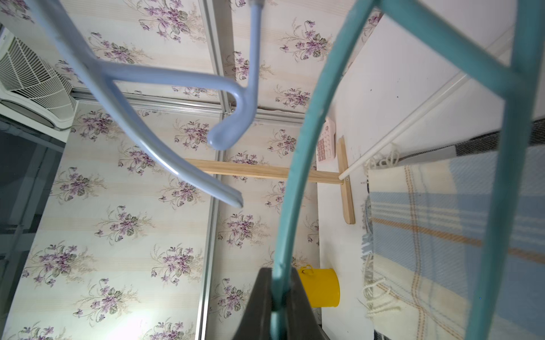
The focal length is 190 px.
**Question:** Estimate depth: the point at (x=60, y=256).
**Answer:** 0.594 m

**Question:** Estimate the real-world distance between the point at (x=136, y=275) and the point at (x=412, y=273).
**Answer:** 0.758 m

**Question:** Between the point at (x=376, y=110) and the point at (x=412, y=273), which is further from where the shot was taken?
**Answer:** the point at (x=376, y=110)

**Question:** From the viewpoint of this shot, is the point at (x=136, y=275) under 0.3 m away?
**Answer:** nope

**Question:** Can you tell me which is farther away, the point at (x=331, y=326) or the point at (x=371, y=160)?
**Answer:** the point at (x=331, y=326)

